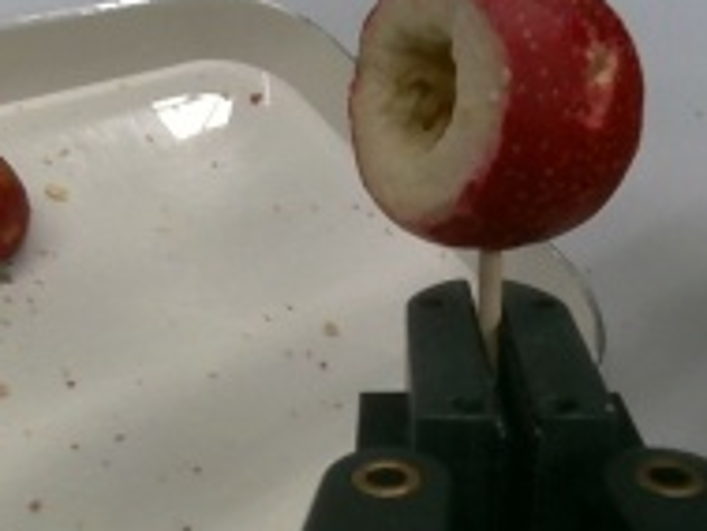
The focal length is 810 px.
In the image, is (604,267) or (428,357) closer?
(428,357)

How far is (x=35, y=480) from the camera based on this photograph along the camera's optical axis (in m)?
0.141

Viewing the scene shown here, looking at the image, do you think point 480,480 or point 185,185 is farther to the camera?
point 185,185

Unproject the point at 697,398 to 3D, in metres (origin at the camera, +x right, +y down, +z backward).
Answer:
(0.082, 0.032, -0.188)

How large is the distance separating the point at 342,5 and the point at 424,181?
0.698ft

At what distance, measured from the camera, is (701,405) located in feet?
0.612

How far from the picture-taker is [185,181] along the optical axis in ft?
0.649

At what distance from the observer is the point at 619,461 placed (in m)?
0.067

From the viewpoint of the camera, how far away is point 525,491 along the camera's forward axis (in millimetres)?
74

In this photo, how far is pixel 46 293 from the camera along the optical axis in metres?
0.168

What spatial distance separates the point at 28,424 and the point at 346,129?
11.3cm

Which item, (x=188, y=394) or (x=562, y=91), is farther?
(x=188, y=394)

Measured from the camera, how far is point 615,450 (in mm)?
71

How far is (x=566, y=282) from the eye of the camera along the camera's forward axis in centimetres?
18.0

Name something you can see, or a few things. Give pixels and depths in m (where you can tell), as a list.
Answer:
- cored red fruit [499,99]: 0.066 m
- thin wooden skewer [491,282]

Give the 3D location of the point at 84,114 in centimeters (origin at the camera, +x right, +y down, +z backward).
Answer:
(-6.6, -3.7, -20.7)

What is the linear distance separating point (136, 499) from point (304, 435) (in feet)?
0.109

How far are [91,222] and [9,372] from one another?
0.137 feet
